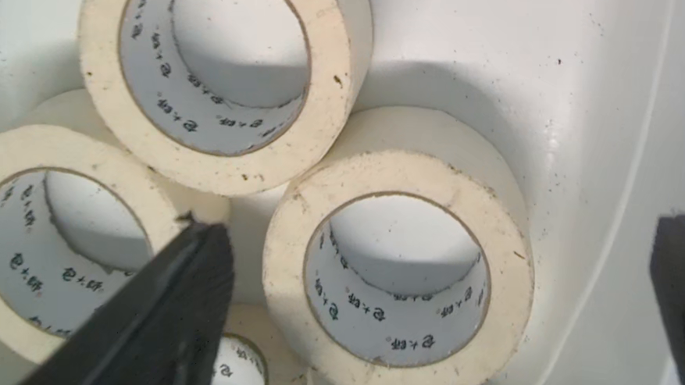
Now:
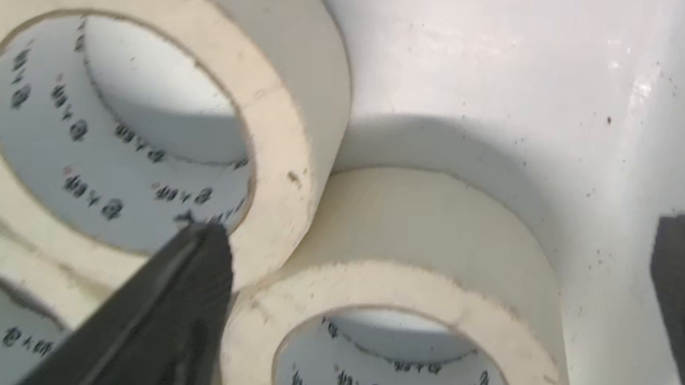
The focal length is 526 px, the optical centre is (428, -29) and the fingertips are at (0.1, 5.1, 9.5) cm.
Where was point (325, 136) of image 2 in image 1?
[358, 59]
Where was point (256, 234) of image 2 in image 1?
[305, 130]
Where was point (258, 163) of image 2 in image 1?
[313, 70]
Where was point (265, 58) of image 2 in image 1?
out of view
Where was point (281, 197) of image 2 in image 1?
[327, 97]
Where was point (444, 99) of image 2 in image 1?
[440, 48]
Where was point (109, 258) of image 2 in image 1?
[189, 158]
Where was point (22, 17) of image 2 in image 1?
out of view
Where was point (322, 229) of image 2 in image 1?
[350, 136]
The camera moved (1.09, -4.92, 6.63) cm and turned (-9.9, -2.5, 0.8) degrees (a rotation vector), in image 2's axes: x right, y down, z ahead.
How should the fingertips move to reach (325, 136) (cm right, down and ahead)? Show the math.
In image 1: (358, 59)
Lens distortion: small
Without the rotation = (358, 59) rotated by (9.9, 2.5, -0.8) degrees = (383, -32)
Parallax in y = -32 − 136 = -168 px
Pixels from centre = -32 − (-29) = -3 px
Depth = (focal length × move down − pixels from centre × move ahead) ÷ parallax = (526 × (-4.92) − (-3) × 6.63) ÷ (-168) = (-2587.92 − (-19.89)) ÷ (-168) = -2568.03 ÷ (-168) = 15.3 cm
Right of the camera ≈ -3.0 cm
Down from the camera ≈ 4.5 cm
From the fingertips = (right, down, depth) − fingertips = (-3.0, 4.5, 15.3) − (0.1, 5.1, 9.5) = (-3.1, -0.6, 5.8) cm
If I closed now, would that point be between the fingertips? no
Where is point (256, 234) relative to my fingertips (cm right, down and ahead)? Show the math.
In image 1: (305, 130)
Lens distortion: small
Without the rotation = (305, 130) rotated by (9.9, 2.5, -0.8) degrees = (334, 35)
Parallax in y = 35 − 234 = -199 px
Pixels from centre = 35 − (-29) = 64 px
Depth = (focal length × move down − pixels from centre × move ahead) ÷ parallax = (526 × (-4.92) − 64 × 6.63) ÷ (-199) = (-2587.92 − 424.32) ÷ (-199) = -3012.24 ÷ (-199) = 15.1 cm
Right of the camera ≈ -4.9 cm
Down from the camera ≈ 7.1 cm
From the fingertips = (right, down, depth) − fingertips = (-4.9, 7.1, 15.1) − (0.1, 5.1, 9.5) = (-5.0, 2.0, 5.6) cm
If I closed now, would that point be between the fingertips? no
